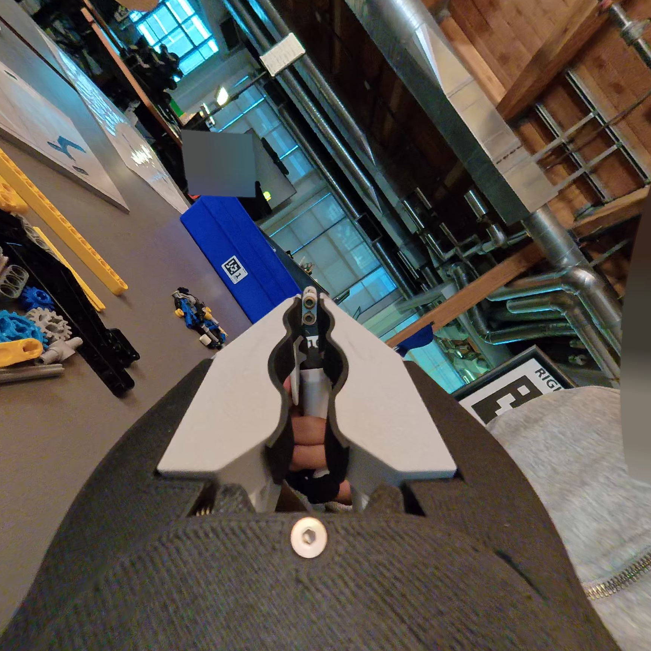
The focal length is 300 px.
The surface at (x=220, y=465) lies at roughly 6.3 centimeters from the camera.
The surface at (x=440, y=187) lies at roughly 414.7 centimeters from the camera.
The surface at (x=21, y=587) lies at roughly 7.4 centimeters from the camera.
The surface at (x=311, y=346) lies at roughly 28.1 centimeters from the camera.
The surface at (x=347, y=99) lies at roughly 478.0 centimeters from the camera.
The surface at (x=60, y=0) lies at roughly 283.0 centimeters from the camera.
